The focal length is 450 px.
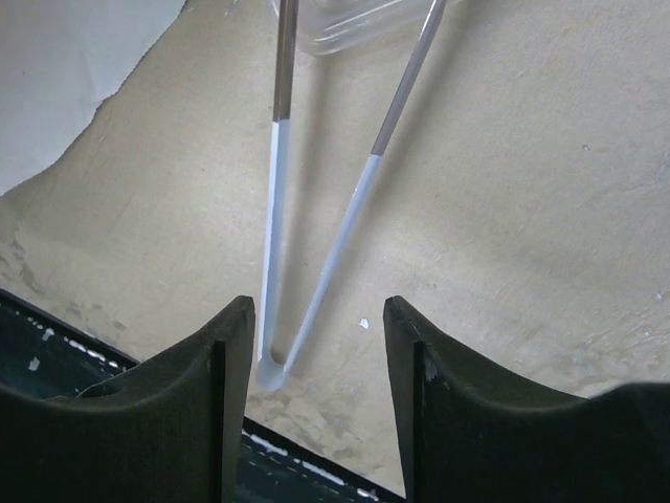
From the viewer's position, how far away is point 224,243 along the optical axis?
260mm

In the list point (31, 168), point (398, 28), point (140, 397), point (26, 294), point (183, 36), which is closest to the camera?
point (140, 397)

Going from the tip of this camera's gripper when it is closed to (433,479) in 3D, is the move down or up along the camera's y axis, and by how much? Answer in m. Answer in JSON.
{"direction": "down", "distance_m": 0.024}

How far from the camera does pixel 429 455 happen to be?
86 millimetres

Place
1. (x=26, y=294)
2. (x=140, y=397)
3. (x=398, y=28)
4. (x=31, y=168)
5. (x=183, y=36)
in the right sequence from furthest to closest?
(x=26, y=294) → (x=31, y=168) → (x=183, y=36) → (x=398, y=28) → (x=140, y=397)

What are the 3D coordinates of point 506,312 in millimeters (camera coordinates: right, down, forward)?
(88, 32, 235)

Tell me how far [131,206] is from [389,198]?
154 millimetres

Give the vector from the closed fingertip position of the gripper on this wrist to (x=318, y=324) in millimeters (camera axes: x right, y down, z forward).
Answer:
(-5, 24, 111)

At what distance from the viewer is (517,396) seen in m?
0.070

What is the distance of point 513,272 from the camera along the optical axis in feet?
0.752

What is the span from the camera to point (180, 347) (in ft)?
0.324

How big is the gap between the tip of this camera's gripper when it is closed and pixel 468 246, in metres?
0.111

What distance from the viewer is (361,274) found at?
0.810 ft

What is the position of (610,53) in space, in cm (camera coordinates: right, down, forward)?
(11.9, -8.5, 19.6)

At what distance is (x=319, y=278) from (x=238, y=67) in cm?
11.9

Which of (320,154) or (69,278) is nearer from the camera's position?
(320,154)

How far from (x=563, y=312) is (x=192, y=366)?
20.2cm

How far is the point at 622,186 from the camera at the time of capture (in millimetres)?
208

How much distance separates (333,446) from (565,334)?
151mm

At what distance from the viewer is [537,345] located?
23.6 cm

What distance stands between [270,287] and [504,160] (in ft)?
0.460

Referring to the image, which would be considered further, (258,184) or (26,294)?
(26,294)

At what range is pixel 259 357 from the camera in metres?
0.274

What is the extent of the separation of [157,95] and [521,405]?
0.244 meters

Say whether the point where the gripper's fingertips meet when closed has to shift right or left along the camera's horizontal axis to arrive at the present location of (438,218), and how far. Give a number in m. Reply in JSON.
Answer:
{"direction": "right", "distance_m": 0.057}

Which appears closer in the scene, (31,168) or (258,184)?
(258,184)

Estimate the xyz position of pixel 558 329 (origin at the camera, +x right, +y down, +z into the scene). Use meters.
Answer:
(0.114, 0.040, 0.232)
